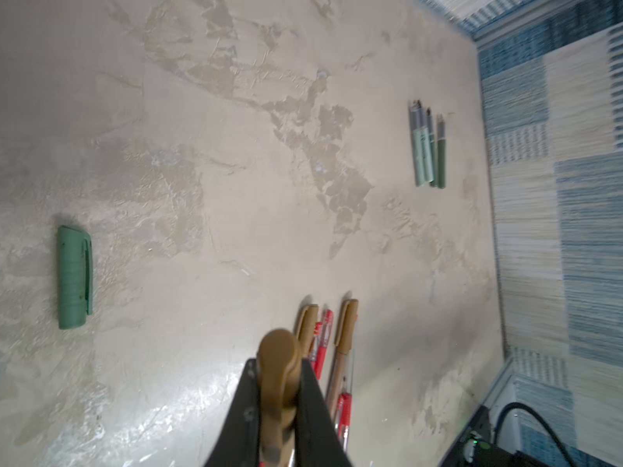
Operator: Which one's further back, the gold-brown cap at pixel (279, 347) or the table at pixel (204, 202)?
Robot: My answer is the table.
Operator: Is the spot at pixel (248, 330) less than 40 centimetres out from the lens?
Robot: Yes
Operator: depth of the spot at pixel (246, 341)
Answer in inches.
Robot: That's 9.2 inches.
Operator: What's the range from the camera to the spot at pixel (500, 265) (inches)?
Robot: Maybe 28.8 inches.
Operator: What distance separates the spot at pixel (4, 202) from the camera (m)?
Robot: It's 0.129 metres away.
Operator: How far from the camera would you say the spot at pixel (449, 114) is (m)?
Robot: 0.530 metres.
